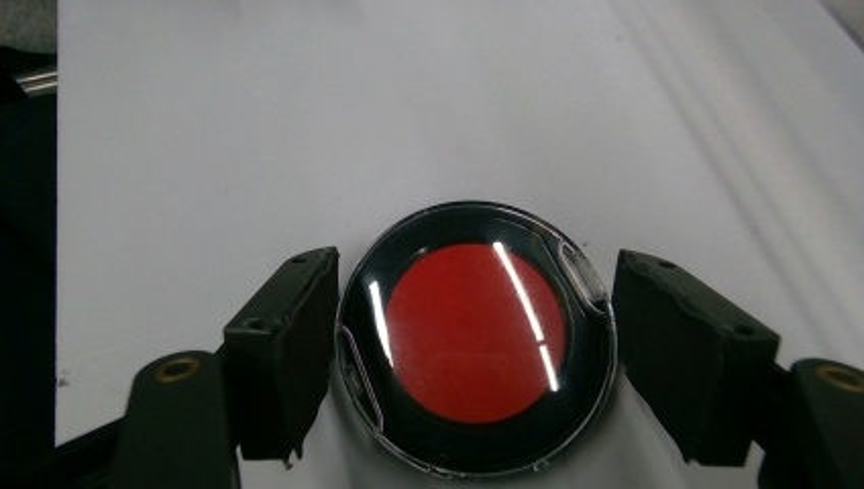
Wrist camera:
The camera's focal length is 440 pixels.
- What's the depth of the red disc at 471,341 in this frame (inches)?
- 3.8 in.
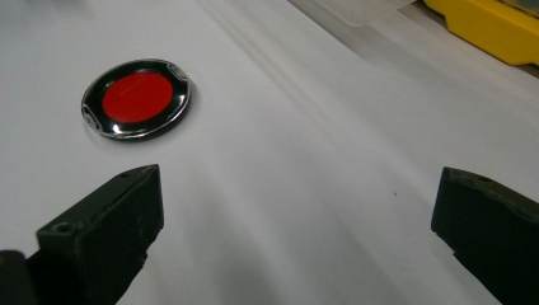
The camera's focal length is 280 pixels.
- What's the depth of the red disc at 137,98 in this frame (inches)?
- 6.3 in.
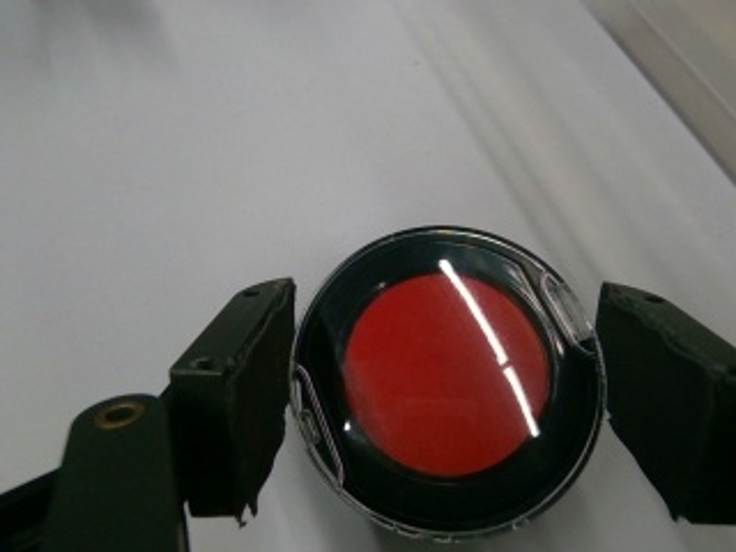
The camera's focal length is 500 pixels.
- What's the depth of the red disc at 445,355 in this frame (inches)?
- 3.3 in.
